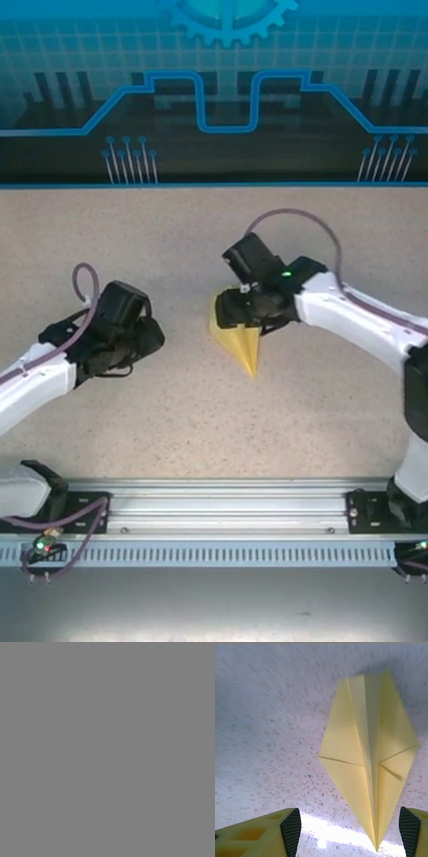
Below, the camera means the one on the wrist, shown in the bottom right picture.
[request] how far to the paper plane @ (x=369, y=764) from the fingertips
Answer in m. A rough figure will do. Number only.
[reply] 0.09
